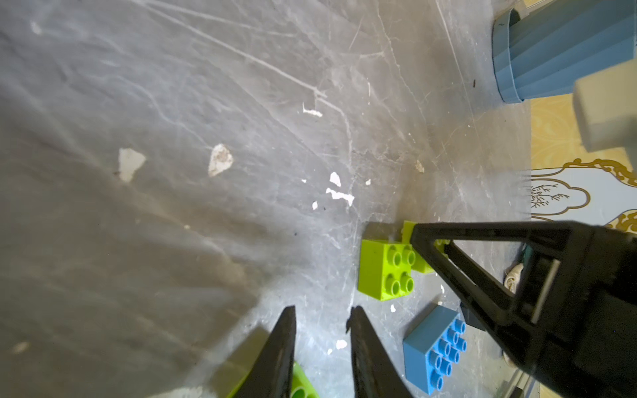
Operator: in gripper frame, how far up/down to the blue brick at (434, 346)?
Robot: In gripper coordinates, the vertical correction needed to align with the blue brick at (434, 346) is 8.7 centimetres down.
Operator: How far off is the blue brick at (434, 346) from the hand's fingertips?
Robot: The blue brick at (434, 346) is 13.1 centimetres away.
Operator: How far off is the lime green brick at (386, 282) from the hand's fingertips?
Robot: The lime green brick at (386, 282) is 5.7 centimetres away.
